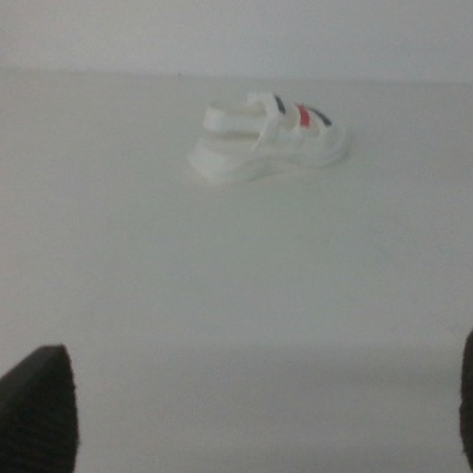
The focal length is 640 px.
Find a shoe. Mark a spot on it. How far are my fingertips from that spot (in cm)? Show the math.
Where the fingertips would meet: at (279, 375), depth ~ 11.9 cm
Shoe: at (270, 140), depth ~ 46.2 cm
Ahead = object depth - fingertip depth = 46.2 - 11.9 = 34.3 cm
Right of the fingertips ~ 0.4 cm
Down from the fingertips ~ -8.8 cm
Total distance = sqrt(ahead**2 + right**2 + down**2) = sqrt(34.3**2 + 0.4**2 + (-8.8)**2) = 35.4 cm
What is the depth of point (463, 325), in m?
0.334
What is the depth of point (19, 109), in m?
0.540
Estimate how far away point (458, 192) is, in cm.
44.2
